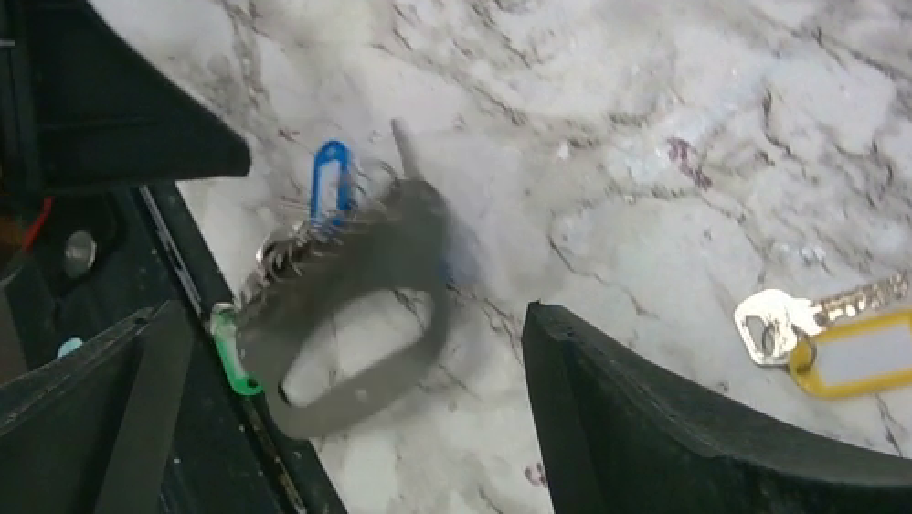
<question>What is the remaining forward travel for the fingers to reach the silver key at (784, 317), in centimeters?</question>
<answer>5.6</answer>
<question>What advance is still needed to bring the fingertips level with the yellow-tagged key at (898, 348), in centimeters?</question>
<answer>3.7</answer>
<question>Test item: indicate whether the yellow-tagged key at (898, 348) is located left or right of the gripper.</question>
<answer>right</answer>
